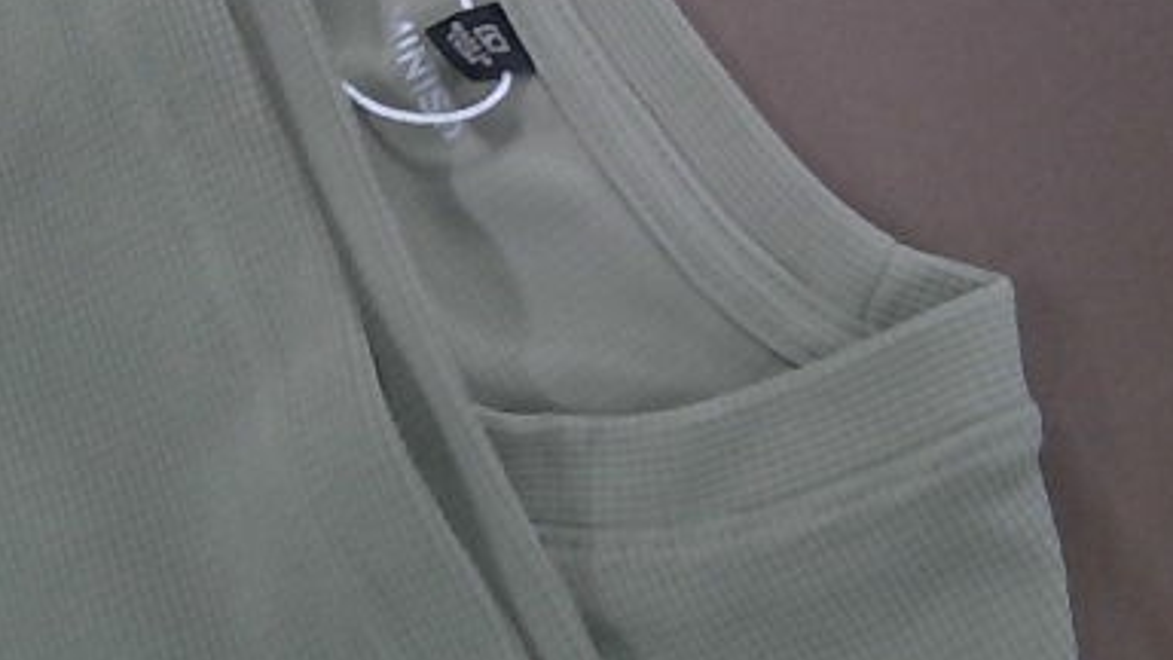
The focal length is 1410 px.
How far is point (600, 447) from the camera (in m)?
0.230
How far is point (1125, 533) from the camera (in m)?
0.218
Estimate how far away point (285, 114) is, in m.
0.244
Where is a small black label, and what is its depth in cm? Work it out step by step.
Pixel: (478, 41)
Opposite edges: (458, 9), (497, 79)
Apparent span = sqrt((497 - 458)^2 + (79 - 9)^2) = 80 px
Actual span ≈ 1.4 cm
Distance = focal length * actual span / apparent span = 1410 * 1.4 / 80 = 24.7 cm
